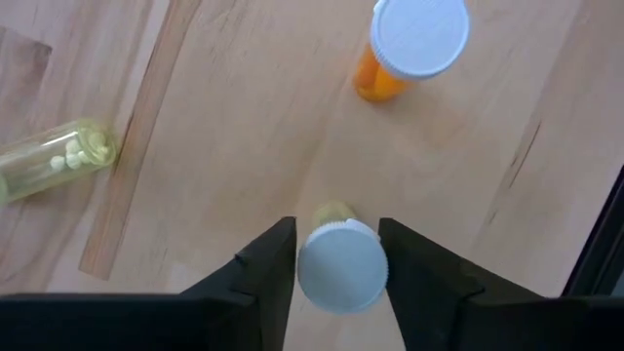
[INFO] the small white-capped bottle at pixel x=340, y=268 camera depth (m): 0.089
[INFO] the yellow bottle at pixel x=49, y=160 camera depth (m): 0.144
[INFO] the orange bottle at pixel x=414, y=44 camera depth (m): 0.085
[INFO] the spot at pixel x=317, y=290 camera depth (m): 0.089
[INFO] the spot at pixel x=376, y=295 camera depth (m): 0.089
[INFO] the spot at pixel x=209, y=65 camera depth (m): 0.151
